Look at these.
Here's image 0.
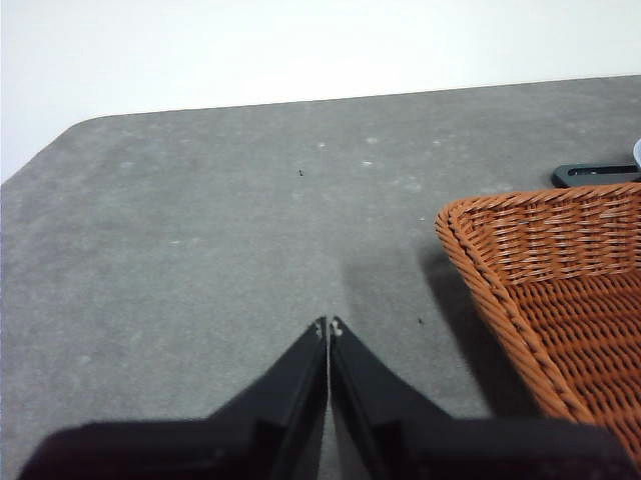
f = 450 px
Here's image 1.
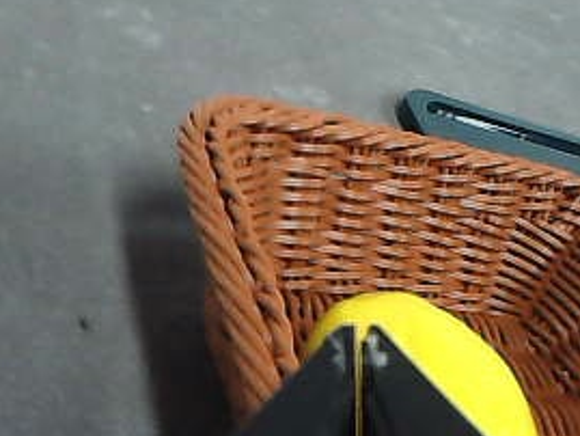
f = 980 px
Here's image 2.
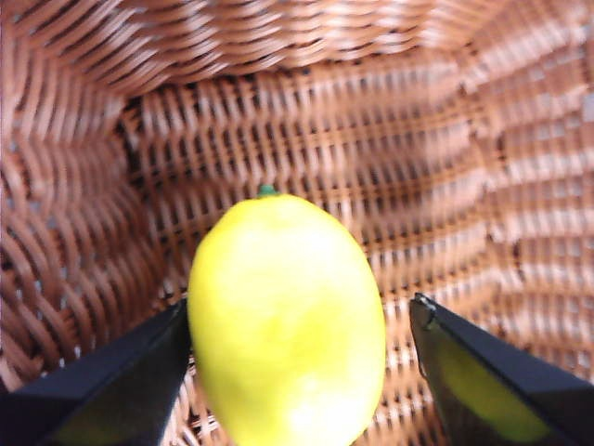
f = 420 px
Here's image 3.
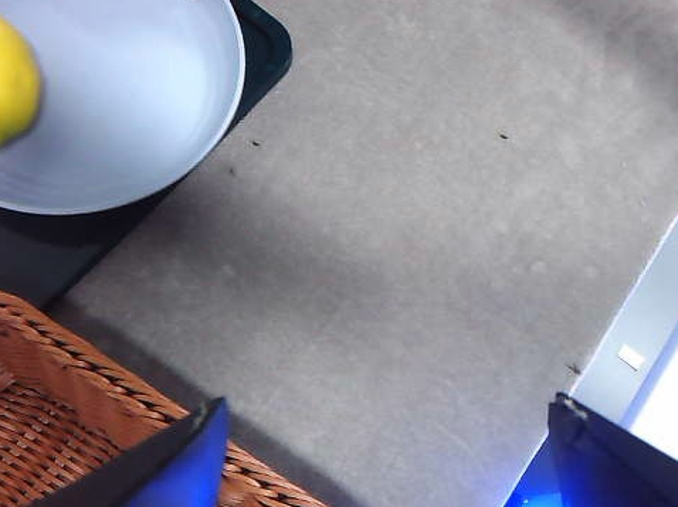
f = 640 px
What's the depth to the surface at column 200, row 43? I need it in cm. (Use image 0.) roughly 66.1cm
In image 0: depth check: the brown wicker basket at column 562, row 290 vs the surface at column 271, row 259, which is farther the surface at column 271, row 259
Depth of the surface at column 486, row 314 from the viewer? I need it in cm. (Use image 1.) roughly 38.0cm
